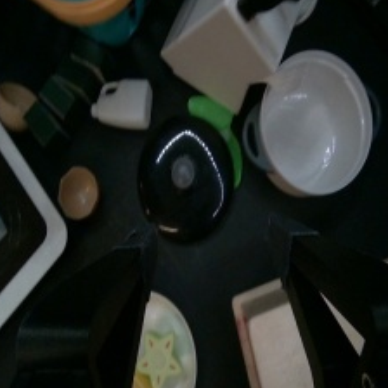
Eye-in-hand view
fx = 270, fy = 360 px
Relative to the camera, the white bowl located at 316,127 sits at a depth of thirty-three centimetres.
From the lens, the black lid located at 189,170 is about thirty centimetres away.
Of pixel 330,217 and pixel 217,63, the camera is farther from pixel 330,217.
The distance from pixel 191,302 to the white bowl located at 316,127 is twenty-two centimetres.
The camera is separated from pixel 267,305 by twenty-nine centimetres.
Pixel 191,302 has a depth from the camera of thirty-two centimetres.
